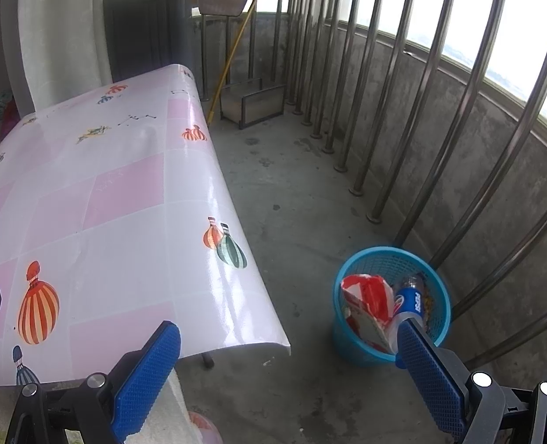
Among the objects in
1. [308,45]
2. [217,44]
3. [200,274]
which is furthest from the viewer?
[217,44]

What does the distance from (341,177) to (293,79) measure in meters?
0.79

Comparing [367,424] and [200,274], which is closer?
[200,274]

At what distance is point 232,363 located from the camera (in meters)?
0.57

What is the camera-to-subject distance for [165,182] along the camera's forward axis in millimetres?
269

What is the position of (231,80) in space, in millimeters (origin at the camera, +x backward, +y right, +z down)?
(-1566, -279, -915)

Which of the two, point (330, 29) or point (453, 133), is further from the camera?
point (330, 29)

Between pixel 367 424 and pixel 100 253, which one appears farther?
pixel 367 424

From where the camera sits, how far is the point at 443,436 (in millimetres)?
413

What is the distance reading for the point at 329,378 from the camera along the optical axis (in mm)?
547

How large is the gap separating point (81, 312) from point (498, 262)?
82.7cm

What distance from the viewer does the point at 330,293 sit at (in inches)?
28.02

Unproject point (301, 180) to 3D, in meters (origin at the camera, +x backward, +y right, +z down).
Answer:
(-1.041, 0.109, -0.160)

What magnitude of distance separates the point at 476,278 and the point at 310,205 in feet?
1.98

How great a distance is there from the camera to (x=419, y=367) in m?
0.08

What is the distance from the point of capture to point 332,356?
58.7 cm

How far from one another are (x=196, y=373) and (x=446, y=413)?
24.34 inches

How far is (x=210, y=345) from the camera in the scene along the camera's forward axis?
0.510 ft

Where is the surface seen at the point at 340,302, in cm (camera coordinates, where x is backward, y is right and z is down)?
(-47.8, 12.5, 14.8)

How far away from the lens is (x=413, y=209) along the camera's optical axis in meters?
0.68

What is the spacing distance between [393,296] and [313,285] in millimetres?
279

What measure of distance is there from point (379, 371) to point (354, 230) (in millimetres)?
467

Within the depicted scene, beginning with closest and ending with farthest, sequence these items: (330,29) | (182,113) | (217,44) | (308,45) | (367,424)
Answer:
(182,113) → (367,424) → (330,29) → (308,45) → (217,44)
